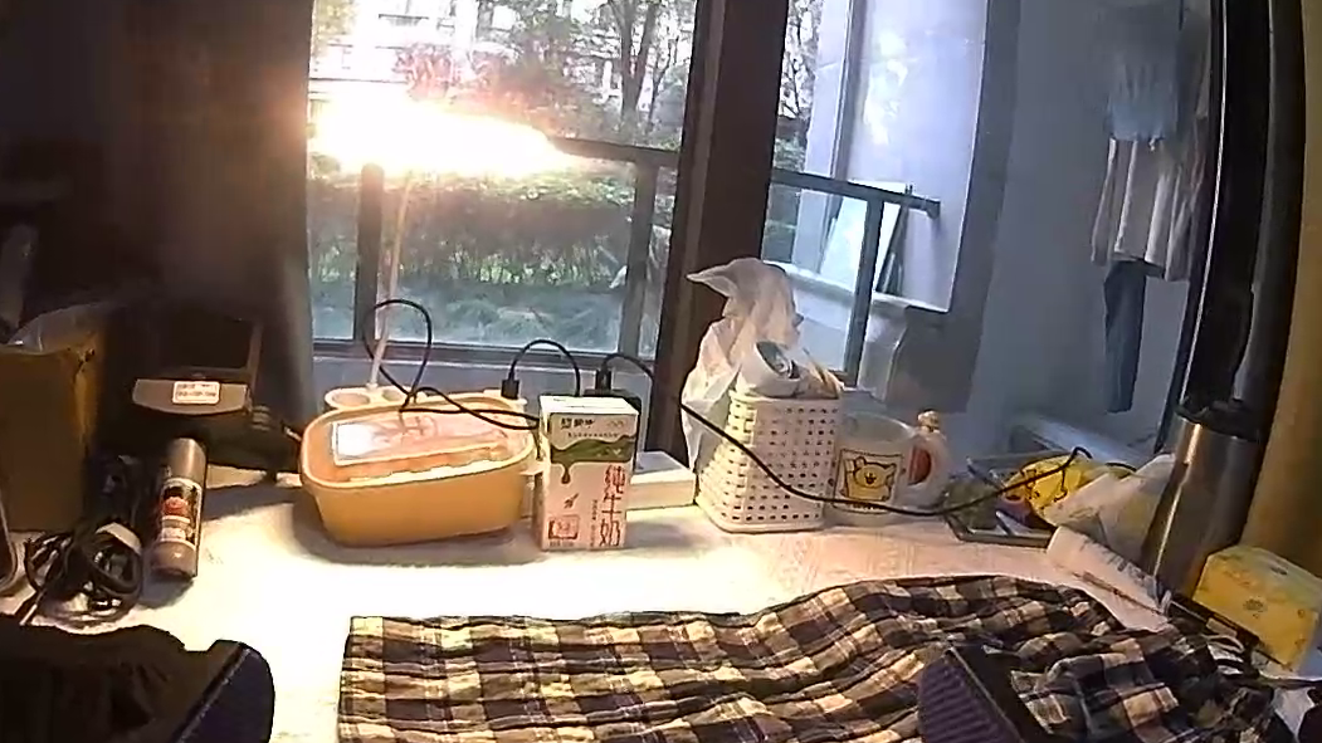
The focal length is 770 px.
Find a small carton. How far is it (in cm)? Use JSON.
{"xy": [586, 431], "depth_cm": 54.5}
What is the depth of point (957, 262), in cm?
220.4
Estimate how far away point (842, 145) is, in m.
2.80
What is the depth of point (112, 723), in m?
0.27
